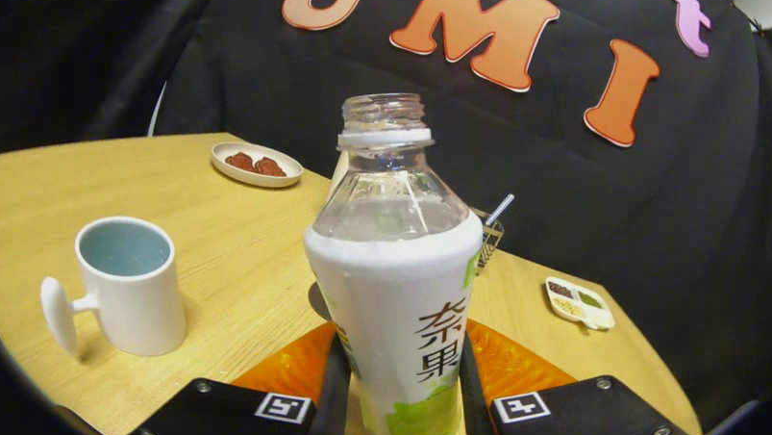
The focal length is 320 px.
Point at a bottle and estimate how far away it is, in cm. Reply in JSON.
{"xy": [397, 284], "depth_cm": 8.1}
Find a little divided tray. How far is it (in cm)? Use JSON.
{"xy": [579, 301], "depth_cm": 47.0}
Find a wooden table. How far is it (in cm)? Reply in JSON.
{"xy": [206, 293], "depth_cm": 23.4}
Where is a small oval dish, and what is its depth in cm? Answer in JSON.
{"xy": [257, 165], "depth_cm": 55.6}
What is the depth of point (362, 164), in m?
0.096
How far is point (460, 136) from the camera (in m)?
0.695
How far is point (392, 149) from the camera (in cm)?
9.3
